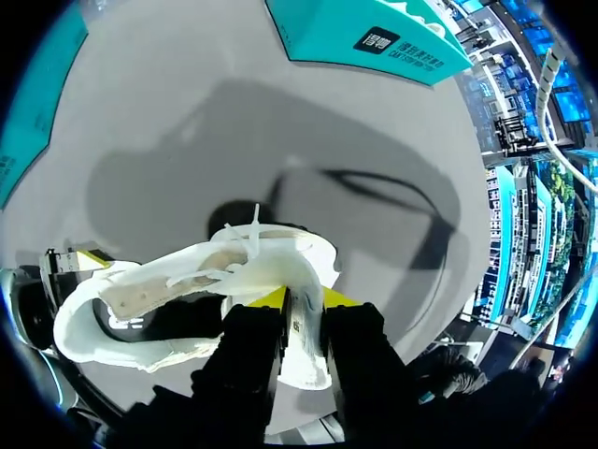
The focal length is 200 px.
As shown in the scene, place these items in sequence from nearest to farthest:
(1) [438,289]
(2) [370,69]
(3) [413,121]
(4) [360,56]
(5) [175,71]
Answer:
(5) [175,71]
(4) [360,56]
(2) [370,69]
(3) [413,121]
(1) [438,289]

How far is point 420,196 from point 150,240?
384 mm

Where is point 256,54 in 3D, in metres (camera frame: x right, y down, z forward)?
(-0.063, -0.217, 0.196)

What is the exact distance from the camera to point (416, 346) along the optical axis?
12.23 inches

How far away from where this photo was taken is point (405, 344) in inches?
11.60

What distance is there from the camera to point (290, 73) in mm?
213

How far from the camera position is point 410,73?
0.272 meters

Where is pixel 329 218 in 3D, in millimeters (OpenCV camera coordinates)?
(31, 3, 232)

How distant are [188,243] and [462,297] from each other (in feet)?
2.044

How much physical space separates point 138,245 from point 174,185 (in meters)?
0.078

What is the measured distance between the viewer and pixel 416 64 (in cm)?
23.4

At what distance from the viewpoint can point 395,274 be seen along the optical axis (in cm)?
27.3

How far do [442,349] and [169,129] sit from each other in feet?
5.699

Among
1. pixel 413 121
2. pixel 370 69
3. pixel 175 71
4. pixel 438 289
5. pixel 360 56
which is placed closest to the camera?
pixel 175 71

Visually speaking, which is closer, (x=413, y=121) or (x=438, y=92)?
(x=413, y=121)

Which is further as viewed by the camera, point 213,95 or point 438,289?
point 438,289

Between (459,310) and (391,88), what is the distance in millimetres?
576

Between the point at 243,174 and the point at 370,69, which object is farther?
the point at 370,69

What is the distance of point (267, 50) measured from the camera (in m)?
0.201

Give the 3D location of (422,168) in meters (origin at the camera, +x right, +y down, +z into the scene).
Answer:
(0.210, -0.083, 0.297)

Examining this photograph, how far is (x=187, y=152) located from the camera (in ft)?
0.578

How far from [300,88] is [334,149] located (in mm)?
94

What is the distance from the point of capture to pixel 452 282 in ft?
1.143
